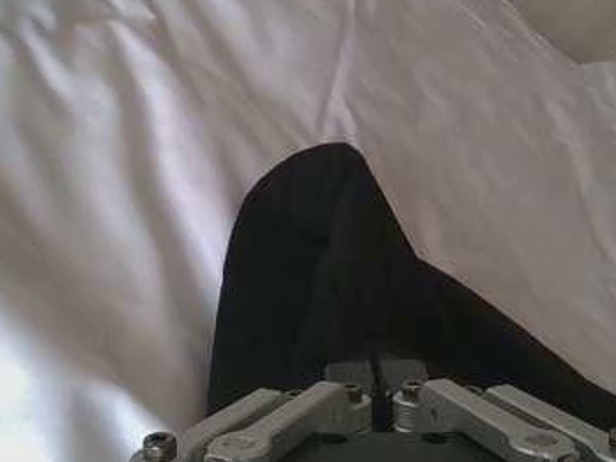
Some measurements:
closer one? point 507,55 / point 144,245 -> point 144,245
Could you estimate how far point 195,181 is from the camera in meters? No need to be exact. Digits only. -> 0.37
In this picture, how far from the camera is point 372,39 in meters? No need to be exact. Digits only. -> 0.69
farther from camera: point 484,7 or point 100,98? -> point 484,7
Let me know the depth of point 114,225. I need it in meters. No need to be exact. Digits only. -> 0.32
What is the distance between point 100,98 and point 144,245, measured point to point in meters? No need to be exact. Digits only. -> 0.10
